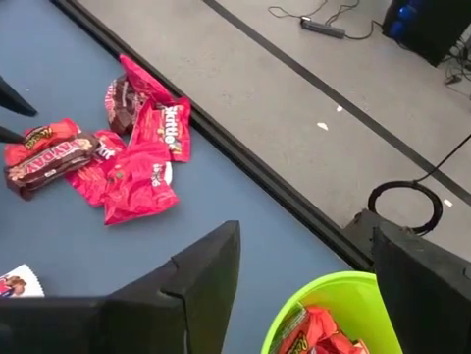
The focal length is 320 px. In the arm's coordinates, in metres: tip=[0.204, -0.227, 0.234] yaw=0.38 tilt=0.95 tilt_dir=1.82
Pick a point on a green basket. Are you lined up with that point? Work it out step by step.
Green basket: pixel (322, 315)
Going straight down, the gripper lands at: (247, 331)
Offset right in the image ≈ 0.060 m
Offset up in the image ≈ 0.008 m
Image right, in the arm's axes = (cos(yaw), sin(yaw)) = (cos(0.38), sin(0.38)) = (0.929, 0.371)
Image up, in the arm's axes = (-sin(yaw), cos(yaw)) = (-0.371, 0.929)
Move = offset right · image right + offset up · image up = 0.060 · (0.929, 0.371) + 0.008 · (-0.371, 0.929) = (0.053, 0.030) m
Goal = tip + move = (0.204, -0.227) + (0.053, 0.030) = (0.257, -0.197) m
Length of the move = √(0.053² + 0.030²) = 0.061 m
Lined up (within 0.02 m)? 0.061 ≥ 0.02, so no
